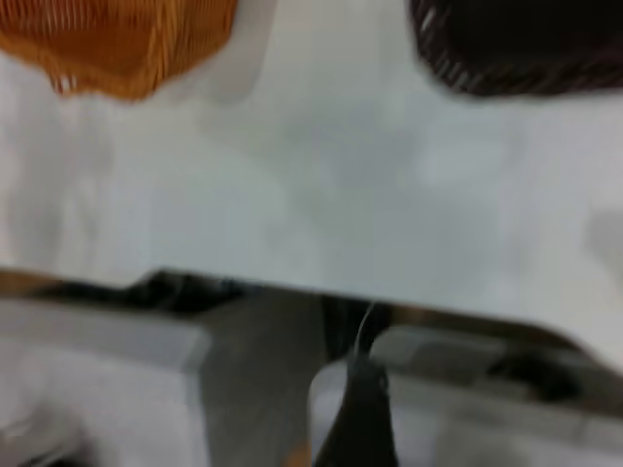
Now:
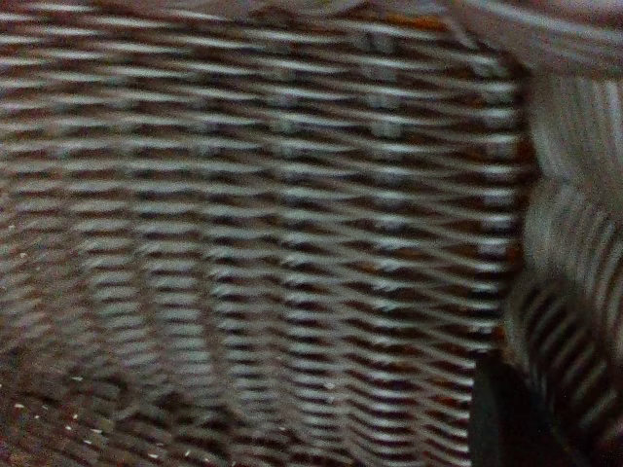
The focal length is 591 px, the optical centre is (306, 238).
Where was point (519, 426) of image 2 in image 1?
on the gripper
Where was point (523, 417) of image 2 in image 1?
on the gripper
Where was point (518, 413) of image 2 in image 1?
on the gripper
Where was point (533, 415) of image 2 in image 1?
on the gripper
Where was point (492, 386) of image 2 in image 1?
on the gripper
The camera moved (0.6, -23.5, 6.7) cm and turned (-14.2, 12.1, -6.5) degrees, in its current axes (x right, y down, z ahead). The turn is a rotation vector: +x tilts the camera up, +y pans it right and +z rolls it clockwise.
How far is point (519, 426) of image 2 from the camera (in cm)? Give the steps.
In image 1: it moves with the camera, so can't triangulate
Depth ≈ 9.6 cm
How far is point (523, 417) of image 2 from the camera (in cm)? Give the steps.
In image 1: it moves with the camera, so can't triangulate
Depth ≈ 9.8 cm
